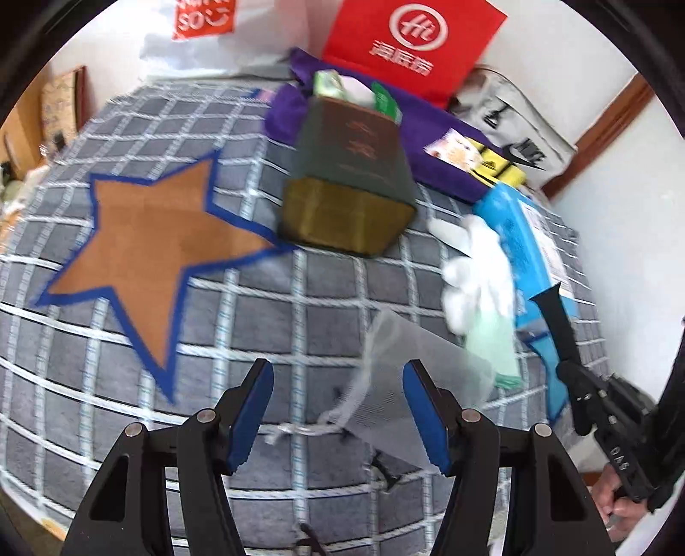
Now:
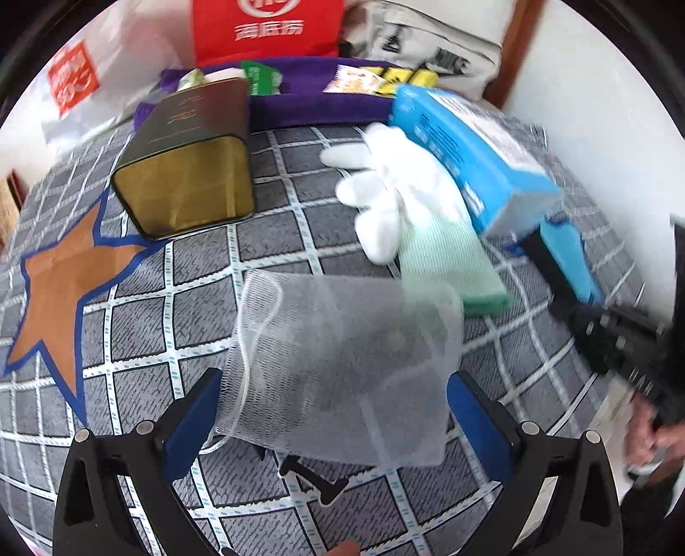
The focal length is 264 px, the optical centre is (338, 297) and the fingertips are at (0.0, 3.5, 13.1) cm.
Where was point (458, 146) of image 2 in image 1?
[526, 260]
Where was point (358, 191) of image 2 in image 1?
[458, 274]
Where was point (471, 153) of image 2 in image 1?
[533, 268]
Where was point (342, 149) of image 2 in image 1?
[449, 227]
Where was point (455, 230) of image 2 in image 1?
[503, 323]
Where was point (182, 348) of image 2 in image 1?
[310, 355]
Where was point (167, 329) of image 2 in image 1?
[297, 335]
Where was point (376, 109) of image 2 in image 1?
[472, 190]
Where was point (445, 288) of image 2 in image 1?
[489, 364]
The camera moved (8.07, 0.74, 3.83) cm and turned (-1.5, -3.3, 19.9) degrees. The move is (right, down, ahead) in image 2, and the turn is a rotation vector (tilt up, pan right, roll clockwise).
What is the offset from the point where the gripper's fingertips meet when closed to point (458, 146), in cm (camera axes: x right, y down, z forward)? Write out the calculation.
In image 1: (526, 260)
Lens distortion: too large to triangulate
Estimated depth: about 15.3 cm
Right of the camera: about 8.7 cm
Down from the camera: about -10.9 cm
From the fingertips = (right, down, depth) - fingertips = (8.7, -10.9, 15.3) - (0.0, 3.5, 13.1) = (8.7, -14.4, 2.2) cm
Between the fingers? no
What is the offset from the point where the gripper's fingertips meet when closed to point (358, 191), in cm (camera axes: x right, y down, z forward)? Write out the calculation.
In image 1: (458, 274)
Lens distortion: too large to triangulate
Estimated depth: about 14.7 cm
Right of the camera: about 1.2 cm
Down from the camera: about -6.3 cm
From the fingertips = (right, down, depth) - fingertips = (1.2, -6.3, 14.7) - (0.0, 3.5, 13.1) = (1.2, -9.8, 1.6) cm
Between the fingers? no
